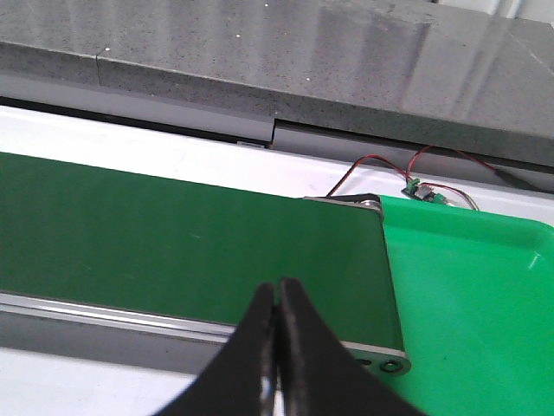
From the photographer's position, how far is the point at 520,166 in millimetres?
580

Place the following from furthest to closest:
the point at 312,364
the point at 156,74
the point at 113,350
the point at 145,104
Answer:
the point at 145,104
the point at 156,74
the point at 113,350
the point at 312,364

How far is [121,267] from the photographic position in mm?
319

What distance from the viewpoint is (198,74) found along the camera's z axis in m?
0.52

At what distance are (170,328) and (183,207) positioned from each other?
0.383 feet

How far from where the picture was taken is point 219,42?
24.34 inches

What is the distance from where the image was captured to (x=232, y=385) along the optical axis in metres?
0.07

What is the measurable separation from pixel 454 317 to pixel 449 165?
0.25 meters

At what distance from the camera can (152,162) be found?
53.0cm

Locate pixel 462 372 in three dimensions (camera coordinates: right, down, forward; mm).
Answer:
(159, 147, 363)

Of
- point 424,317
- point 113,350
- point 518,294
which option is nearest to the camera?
point 113,350

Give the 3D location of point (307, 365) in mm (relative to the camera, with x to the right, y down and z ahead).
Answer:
(6, 29, 73)

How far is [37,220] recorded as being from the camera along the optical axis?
34.1 centimetres

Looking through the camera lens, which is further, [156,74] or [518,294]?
[156,74]

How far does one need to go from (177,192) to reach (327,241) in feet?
0.47

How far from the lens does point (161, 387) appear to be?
326 mm

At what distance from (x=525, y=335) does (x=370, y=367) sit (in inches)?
7.70

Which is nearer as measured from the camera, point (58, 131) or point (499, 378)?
point (499, 378)

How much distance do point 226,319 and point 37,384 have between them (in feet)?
0.49

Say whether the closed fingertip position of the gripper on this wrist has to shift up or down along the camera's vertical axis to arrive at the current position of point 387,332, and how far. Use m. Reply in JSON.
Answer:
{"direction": "down", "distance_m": 0.064}

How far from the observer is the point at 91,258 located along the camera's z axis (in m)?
0.32

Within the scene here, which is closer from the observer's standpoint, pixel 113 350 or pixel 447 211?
pixel 113 350

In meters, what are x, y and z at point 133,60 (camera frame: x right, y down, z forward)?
(-0.173, -0.169, 0.528)

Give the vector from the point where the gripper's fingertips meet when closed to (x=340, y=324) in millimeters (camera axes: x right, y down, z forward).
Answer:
(45, 59, 191)

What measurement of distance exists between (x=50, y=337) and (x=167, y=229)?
11.5cm

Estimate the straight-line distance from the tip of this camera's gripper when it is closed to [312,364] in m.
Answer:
0.04

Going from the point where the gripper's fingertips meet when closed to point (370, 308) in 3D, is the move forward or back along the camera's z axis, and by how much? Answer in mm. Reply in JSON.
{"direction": "forward", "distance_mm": 206}
